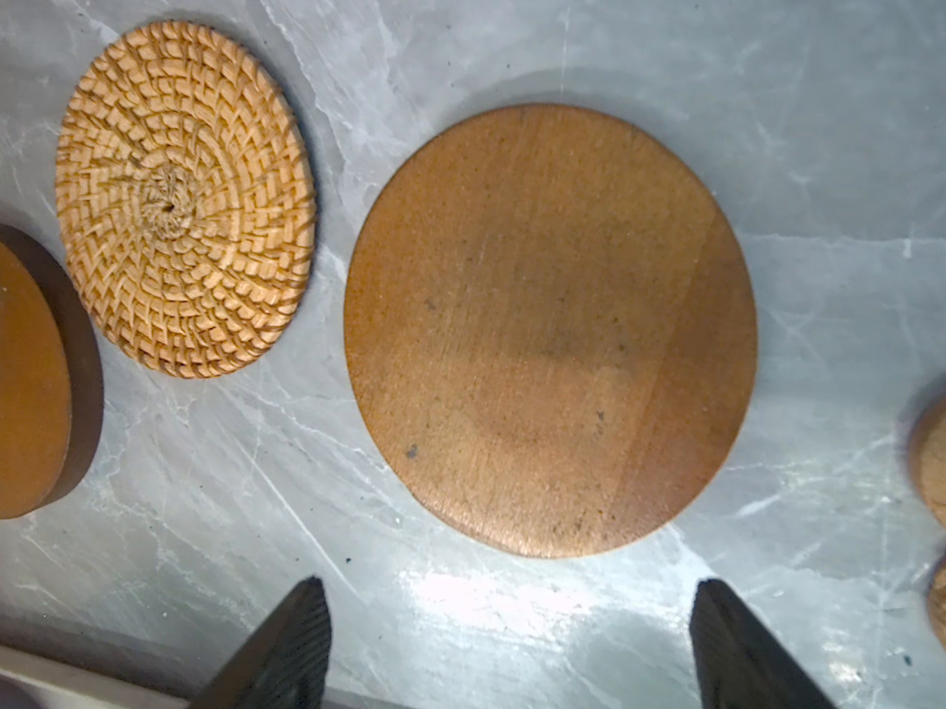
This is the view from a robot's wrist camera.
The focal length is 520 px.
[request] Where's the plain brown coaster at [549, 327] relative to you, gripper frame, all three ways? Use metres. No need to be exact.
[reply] Move the gripper 0.01 m right, 0.03 m up and 0.06 m forward.
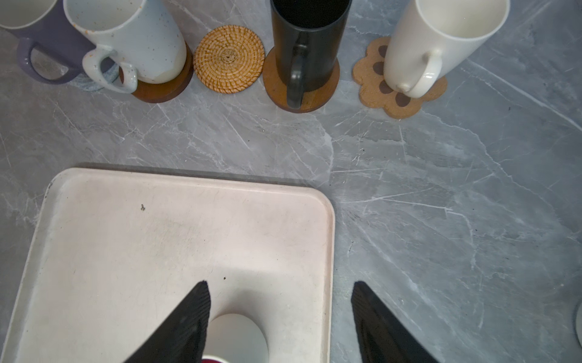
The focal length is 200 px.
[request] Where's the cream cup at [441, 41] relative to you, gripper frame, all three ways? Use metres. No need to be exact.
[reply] Move the gripper 0.14 m right, 0.11 m up and 0.16 m forward.
